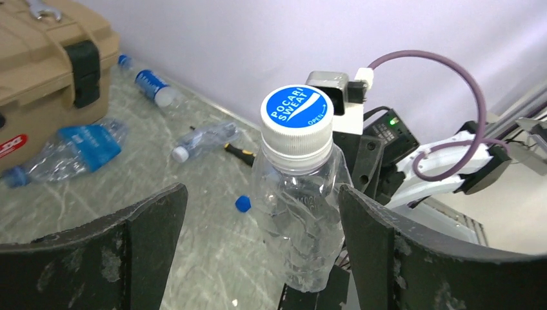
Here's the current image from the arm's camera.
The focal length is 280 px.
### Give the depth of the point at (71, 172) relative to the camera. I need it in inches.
18.9

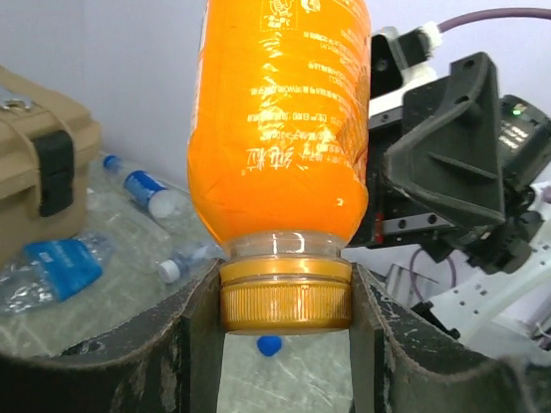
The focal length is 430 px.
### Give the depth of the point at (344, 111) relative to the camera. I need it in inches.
5.2

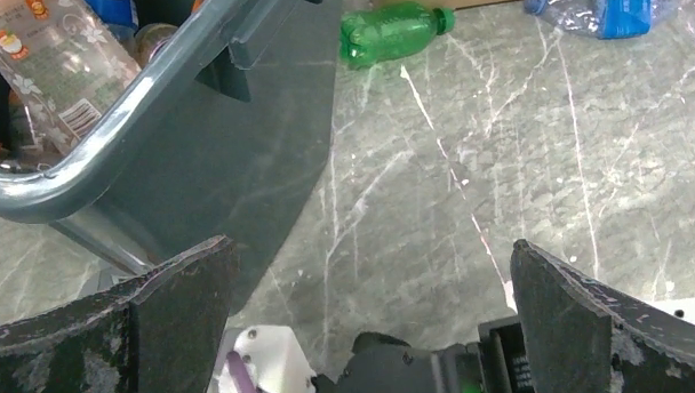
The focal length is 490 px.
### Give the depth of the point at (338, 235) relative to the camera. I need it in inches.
20.4

